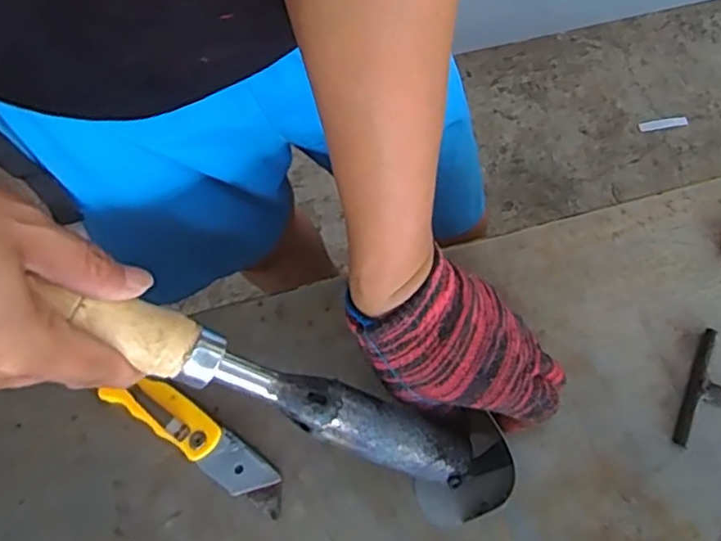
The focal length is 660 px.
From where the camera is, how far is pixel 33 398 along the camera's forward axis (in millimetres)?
499

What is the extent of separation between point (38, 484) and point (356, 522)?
0.209 m

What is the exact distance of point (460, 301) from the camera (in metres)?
0.386

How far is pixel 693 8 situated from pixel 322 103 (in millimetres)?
1382

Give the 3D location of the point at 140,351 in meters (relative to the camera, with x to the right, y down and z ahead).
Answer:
(-0.099, 0.035, 0.333)

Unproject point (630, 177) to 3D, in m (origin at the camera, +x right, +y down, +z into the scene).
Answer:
(0.547, -0.187, 1.251)

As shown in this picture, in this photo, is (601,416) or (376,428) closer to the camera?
(376,428)

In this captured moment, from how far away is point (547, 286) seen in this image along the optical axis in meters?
0.461

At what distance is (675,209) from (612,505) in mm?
212

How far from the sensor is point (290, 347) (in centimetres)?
48.3

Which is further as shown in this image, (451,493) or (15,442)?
(15,442)

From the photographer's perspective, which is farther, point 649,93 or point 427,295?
point 649,93

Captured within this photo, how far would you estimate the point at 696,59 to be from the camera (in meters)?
1.319

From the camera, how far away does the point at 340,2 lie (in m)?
0.274

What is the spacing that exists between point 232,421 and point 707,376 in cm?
31.4

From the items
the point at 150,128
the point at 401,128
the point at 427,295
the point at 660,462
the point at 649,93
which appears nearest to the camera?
the point at 401,128

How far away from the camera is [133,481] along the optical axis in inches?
18.53

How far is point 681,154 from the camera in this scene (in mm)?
1245

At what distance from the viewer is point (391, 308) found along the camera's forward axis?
14.60 inches

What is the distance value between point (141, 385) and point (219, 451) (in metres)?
0.067

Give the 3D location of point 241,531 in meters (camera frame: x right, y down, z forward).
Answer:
(-0.069, 0.158, 0.446)

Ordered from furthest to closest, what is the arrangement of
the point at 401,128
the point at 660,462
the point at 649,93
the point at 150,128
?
the point at 649,93
the point at 150,128
the point at 660,462
the point at 401,128

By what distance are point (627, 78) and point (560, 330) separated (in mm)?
1089
